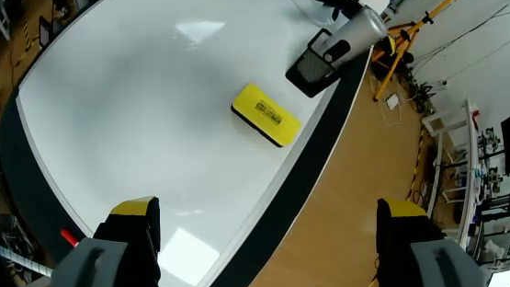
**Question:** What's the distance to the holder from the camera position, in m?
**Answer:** 0.325

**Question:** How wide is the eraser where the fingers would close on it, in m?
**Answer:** 0.052

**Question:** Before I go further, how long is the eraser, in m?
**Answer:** 0.112

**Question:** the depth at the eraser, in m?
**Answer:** 0.301

